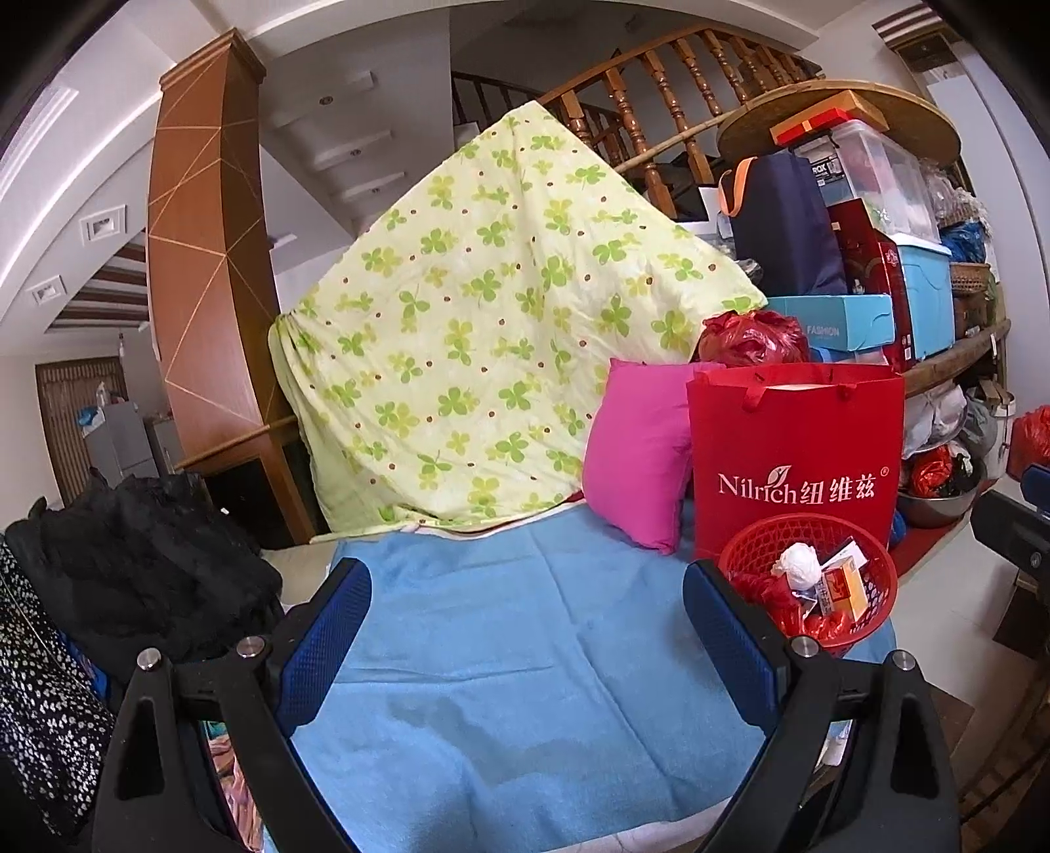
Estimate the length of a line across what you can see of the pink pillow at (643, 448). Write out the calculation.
Actual size ≈ 35.4 cm
Edges: (623, 530), (665, 365)
Size in pixels = sqrt((665 - 623)^2 + (530 - 365)^2) = 170 px
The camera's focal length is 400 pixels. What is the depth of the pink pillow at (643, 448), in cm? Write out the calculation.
Distance = focal length * actual size / size in pixels = 400 * 35.4 / 170 = 83.3 cm
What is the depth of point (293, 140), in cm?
199.5
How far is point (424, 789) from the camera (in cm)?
34.8
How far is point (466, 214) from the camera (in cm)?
118.9
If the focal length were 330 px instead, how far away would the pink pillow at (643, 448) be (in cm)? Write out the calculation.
Distance = focal length * actual size / size in pixels = 330 * 35.4 / 170 = 68.7 cm
